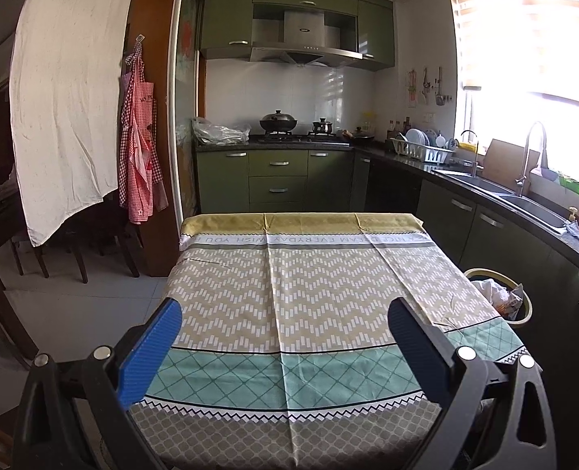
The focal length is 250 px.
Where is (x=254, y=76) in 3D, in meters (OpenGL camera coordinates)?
(-0.317, 1.481, -1.992)

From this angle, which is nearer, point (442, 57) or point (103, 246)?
point (442, 57)

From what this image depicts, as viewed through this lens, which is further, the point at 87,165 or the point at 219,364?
the point at 87,165

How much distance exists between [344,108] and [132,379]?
2.632 m

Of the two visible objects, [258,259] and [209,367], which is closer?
[209,367]

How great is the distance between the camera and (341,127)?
7.648 feet

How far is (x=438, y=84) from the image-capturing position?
143.7 centimetres

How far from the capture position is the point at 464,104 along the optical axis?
4.338ft

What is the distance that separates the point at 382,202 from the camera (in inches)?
63.70

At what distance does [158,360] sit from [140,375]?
0.046 ft

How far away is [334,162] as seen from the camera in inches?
77.37

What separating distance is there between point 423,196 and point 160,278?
1.689 meters

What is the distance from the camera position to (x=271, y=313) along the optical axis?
1.195 feet

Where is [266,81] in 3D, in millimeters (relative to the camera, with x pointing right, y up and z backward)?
(-211, 1438, -2033)

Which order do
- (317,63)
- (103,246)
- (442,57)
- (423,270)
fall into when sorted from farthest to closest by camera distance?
(317,63)
(103,246)
(442,57)
(423,270)

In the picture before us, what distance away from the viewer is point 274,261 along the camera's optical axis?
0.492m

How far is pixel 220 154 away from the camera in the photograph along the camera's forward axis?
5.841ft

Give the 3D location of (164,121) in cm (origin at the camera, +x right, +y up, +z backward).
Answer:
(-66.3, 60.3, -111.7)

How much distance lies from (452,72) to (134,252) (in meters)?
2.856

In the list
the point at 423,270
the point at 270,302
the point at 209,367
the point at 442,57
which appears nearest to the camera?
the point at 209,367

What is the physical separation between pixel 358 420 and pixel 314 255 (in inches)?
13.71

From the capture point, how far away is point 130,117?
39.71 inches

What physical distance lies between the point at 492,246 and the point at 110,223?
6.705ft
